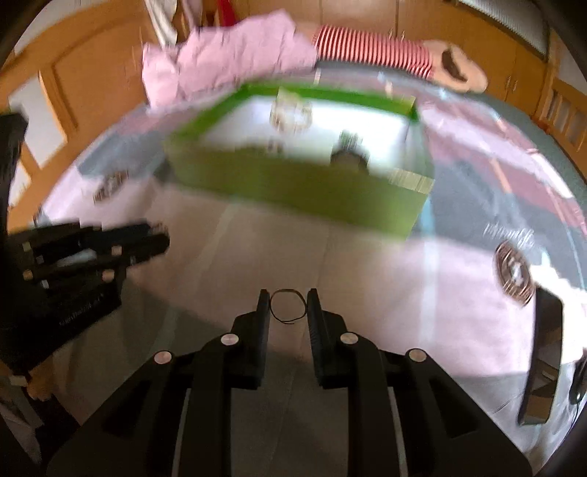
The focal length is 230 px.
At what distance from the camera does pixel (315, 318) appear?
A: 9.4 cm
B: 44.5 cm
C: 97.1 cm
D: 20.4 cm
A: 9.4 cm
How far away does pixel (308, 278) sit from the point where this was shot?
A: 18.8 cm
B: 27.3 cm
A: 18.8 cm
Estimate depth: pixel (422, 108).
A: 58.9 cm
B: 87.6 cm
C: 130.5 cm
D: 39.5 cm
D: 39.5 cm
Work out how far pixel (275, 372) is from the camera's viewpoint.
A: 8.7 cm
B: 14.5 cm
B: 14.5 cm
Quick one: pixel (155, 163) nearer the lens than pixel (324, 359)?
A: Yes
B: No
B: No
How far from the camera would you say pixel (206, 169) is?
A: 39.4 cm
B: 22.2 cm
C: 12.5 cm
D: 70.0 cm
B: 22.2 cm
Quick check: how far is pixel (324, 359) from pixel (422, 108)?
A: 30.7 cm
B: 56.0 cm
B: 56.0 cm
